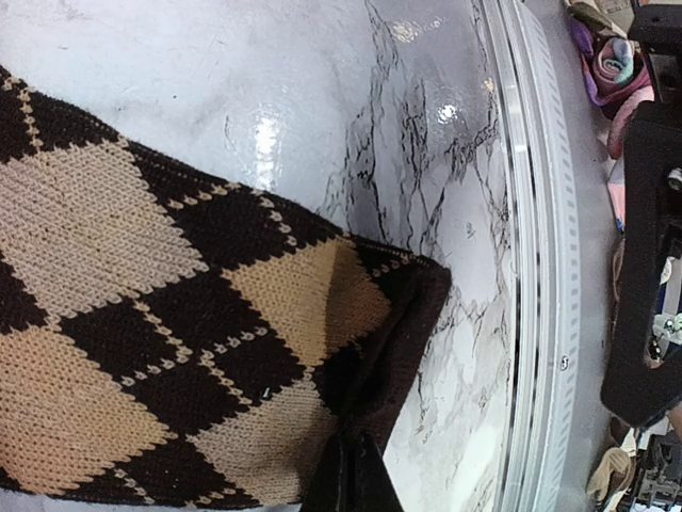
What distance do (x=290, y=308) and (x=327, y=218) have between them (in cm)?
2.9

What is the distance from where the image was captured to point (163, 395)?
6.4 cm

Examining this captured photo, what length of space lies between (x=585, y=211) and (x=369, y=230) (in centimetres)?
24.5

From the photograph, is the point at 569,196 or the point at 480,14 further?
the point at 569,196

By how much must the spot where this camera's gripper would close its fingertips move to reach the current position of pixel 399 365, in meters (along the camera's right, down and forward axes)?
(0.013, -0.025, 0.005)

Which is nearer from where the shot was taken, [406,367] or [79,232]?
[79,232]

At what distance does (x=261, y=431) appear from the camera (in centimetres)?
7.7

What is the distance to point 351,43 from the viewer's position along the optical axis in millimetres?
105

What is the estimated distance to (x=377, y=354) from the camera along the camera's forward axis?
94mm

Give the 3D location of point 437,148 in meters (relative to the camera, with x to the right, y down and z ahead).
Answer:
(0.034, -0.043, 0.128)

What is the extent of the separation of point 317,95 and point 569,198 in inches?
8.48

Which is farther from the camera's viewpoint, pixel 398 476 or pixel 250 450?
pixel 398 476

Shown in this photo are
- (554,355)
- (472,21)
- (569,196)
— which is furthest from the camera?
(569,196)

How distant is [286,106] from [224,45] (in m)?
0.024

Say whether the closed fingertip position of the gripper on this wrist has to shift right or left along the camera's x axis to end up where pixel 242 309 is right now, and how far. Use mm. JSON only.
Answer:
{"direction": "left", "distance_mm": 24}

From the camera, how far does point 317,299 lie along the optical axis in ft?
0.285

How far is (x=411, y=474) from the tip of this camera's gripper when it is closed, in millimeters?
41

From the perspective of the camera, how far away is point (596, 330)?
0.894 ft

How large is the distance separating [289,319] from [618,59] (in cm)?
47.4

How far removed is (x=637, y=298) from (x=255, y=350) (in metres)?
0.097

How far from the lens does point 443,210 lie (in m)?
0.129

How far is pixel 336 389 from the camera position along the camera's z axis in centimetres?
9.1

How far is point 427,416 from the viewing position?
0.399 feet

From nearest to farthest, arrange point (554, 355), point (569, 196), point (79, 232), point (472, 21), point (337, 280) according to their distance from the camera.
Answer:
point (79, 232)
point (337, 280)
point (472, 21)
point (554, 355)
point (569, 196)

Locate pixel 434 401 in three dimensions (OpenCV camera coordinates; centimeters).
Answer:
(3.2, 5.1, 12.4)

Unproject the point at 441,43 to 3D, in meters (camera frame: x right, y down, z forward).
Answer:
(0.042, -0.098, 0.136)

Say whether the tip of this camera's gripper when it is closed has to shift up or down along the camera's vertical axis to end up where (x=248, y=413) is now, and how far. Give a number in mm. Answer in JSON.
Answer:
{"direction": "up", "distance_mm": 19}
